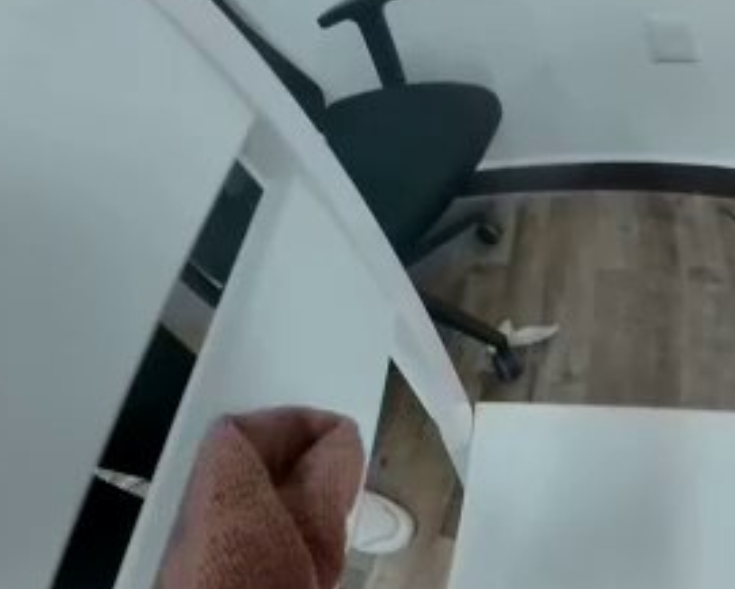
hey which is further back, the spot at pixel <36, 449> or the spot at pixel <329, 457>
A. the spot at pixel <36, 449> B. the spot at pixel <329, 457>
B
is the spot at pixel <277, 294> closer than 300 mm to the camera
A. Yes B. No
A
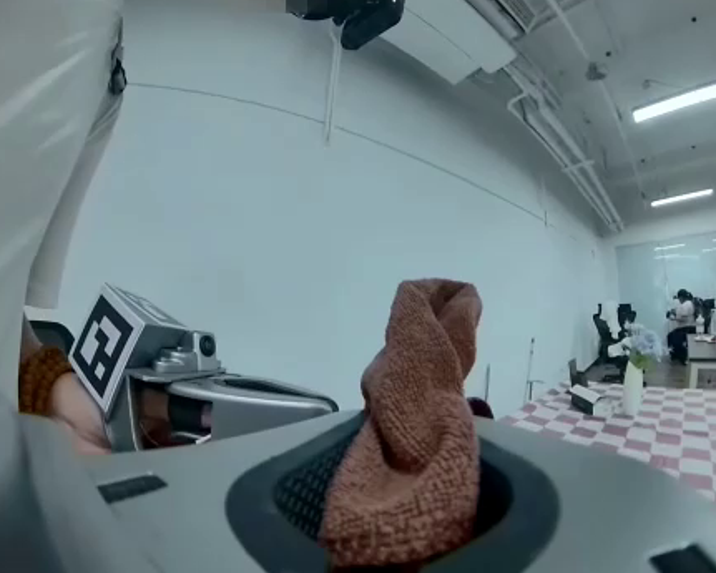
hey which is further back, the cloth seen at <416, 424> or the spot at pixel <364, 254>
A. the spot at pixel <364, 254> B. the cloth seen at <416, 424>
A
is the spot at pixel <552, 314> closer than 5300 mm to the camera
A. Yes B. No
A
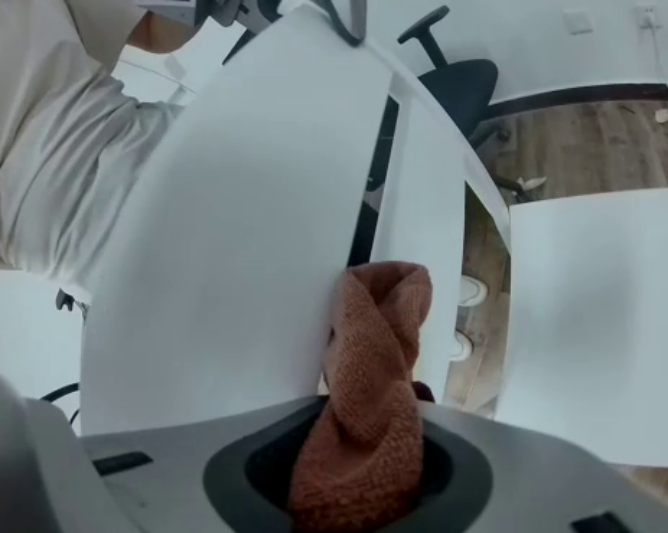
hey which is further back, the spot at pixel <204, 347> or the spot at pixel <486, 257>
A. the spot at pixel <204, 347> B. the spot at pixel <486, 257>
B
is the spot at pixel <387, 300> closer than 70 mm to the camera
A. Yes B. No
B
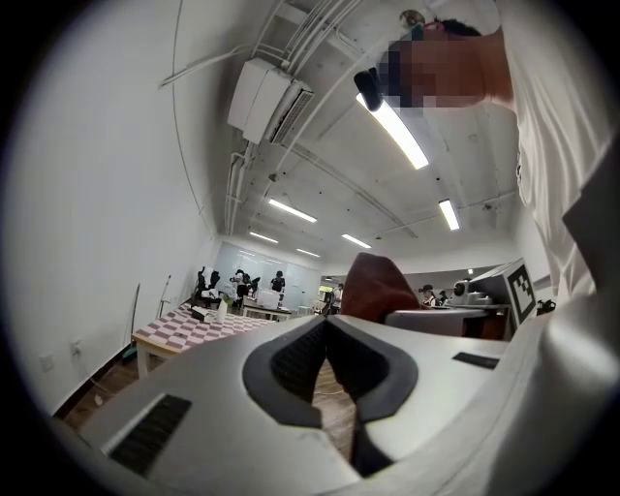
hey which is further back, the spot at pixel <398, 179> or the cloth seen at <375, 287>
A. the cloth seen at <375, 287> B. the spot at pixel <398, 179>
B
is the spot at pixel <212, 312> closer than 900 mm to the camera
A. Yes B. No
B
